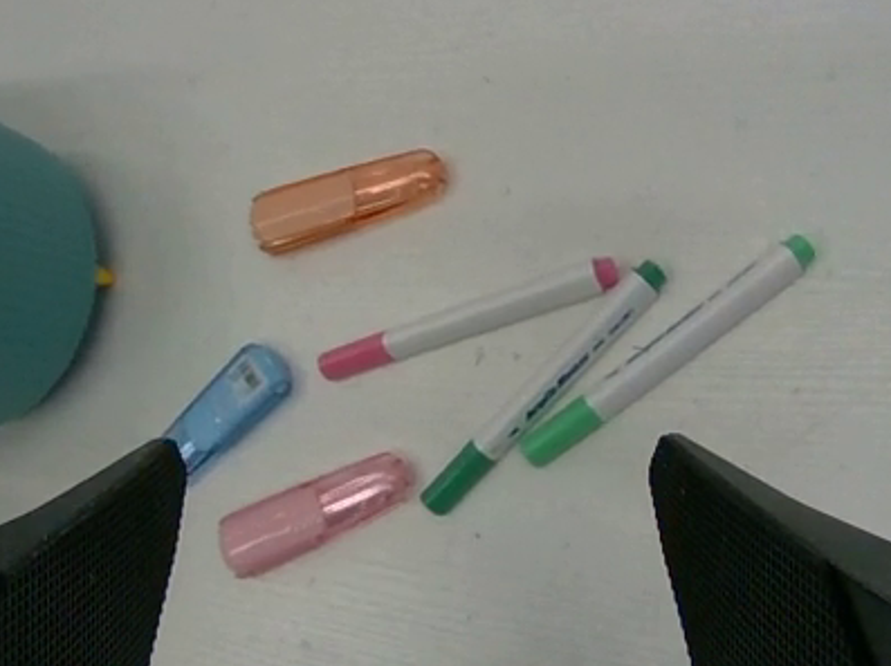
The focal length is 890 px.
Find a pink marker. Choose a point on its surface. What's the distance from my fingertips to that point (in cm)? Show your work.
Where the fingertips would meet: at (417, 438), depth ≈ 14.9 cm
Pink marker: at (591, 279), depth ≈ 32.2 cm
Ahead = object depth − fingertip depth = 32.2 − 14.9 = 17.3 cm
Right of the fingertips ≈ 6.1 cm
Down from the fingertips ≈ -3.7 cm
Total distance = √(ahead² + right² + down²) = √(17.3² + 6.1² + (-3.7)²) = 18.7 cm
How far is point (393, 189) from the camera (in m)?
0.351
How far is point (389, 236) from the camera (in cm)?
36.1
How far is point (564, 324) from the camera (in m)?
0.332
